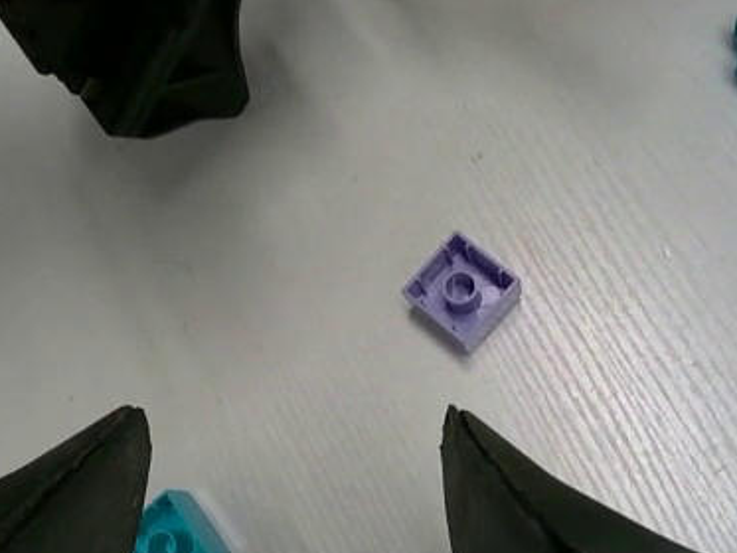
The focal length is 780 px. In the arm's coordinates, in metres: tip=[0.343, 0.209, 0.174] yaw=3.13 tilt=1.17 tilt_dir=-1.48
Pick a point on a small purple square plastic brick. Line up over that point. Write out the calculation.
Small purple square plastic brick: at (465, 291)
Spot straight below the gripper: (411, 493)
Offset right in the picture ~ 0.025 m
Offset up in the picture ~ 0.075 m
Picture right, in the arm's axes = (cos(yaw), sin(yaw)) = (cos(3.13), sin(3.13)) = (-1.000, 0.012)
Picture up, in the arm's axes = (-sin(yaw), cos(yaw)) = (-0.012, -1.000)
Move = offset right * picture right + offset up * picture up = 0.025 * (-1.000, 0.012) + 0.075 * (-0.012, -1.000) = (-0.026, -0.075) m
Target = tip + move = (0.343, 0.209) + (-0.026, -0.075) = (0.317, 0.134) m
Length of the move = sqrt((-0.026)**2 + (-0.075)**2) = 0.079 m
Lined up before moving (within 0.02 m)? 0.079 >= 0.02, so no
